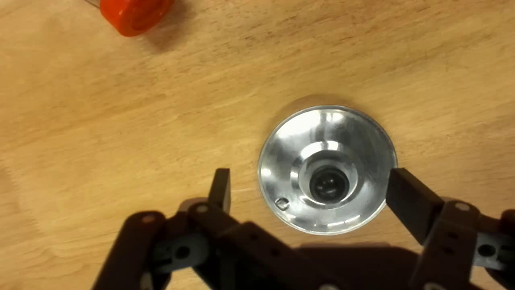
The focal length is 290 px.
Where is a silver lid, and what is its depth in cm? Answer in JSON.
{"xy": [328, 158], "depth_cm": 19.3}
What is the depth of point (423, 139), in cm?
20.5
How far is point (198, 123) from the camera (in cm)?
21.7
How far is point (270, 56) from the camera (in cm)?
20.1
